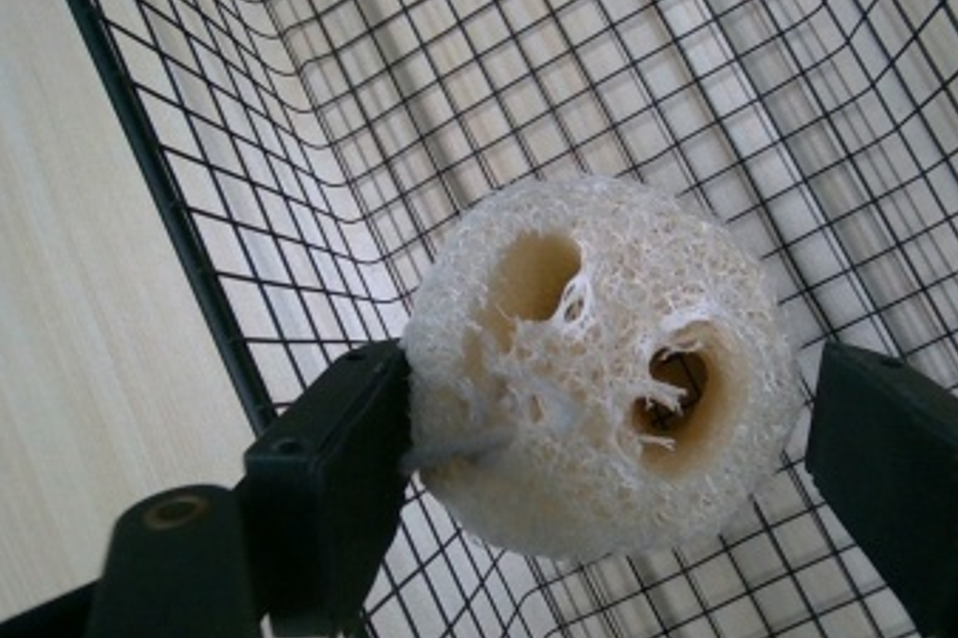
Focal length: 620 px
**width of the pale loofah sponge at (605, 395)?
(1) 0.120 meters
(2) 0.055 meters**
(2)

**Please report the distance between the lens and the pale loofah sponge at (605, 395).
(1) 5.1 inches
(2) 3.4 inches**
(2)

